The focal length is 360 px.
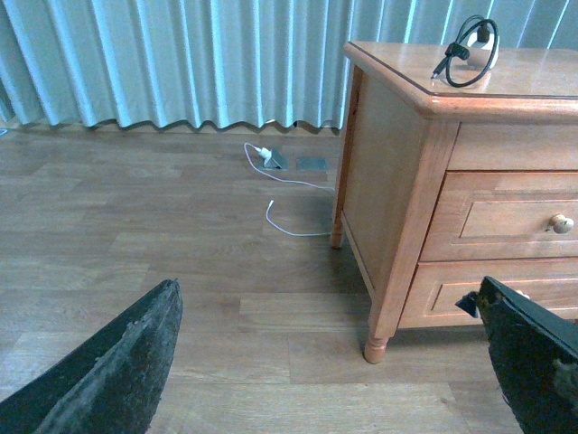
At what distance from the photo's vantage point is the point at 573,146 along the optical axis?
43.9 cm

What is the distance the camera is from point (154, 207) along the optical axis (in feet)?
3.659

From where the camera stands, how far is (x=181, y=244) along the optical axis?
0.974 metres

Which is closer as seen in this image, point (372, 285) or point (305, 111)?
point (372, 285)

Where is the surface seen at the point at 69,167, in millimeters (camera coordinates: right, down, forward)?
(-801, -199, 1303)

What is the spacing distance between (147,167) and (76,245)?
46.2 centimetres

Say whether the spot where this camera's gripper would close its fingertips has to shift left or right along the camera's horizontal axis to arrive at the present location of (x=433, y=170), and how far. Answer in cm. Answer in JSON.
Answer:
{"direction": "right", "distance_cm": 16.8}

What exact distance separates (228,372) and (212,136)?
1173mm

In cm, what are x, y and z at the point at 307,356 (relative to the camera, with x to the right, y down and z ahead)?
(3.7, 26.1, 69.8)

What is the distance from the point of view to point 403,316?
1.972ft

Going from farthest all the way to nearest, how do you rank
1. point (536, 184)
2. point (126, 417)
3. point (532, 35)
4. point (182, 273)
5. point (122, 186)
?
1. point (532, 35)
2. point (122, 186)
3. point (182, 273)
4. point (536, 184)
5. point (126, 417)

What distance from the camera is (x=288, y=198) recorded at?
118.9 centimetres

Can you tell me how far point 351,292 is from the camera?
84.9 cm

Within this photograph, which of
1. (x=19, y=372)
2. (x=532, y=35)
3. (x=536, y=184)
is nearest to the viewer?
(x=536, y=184)

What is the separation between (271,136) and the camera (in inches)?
64.46

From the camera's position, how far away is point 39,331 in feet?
2.395

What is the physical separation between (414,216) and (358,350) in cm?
35.4

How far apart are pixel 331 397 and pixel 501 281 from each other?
344 millimetres

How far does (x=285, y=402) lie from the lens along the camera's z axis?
61.9 cm

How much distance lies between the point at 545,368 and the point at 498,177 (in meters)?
0.444

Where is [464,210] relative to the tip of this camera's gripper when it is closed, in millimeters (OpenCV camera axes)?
(227, -37, 378)

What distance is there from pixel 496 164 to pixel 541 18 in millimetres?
1391

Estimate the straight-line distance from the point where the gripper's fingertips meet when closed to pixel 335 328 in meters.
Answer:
0.692

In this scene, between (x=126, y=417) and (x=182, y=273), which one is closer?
(x=126, y=417)

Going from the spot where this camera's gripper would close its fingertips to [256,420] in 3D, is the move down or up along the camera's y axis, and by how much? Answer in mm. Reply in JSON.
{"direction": "down", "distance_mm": 307}

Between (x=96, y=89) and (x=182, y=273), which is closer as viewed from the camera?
(x=182, y=273)

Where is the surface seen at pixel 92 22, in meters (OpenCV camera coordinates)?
(-0.757, -0.773, 1.378)
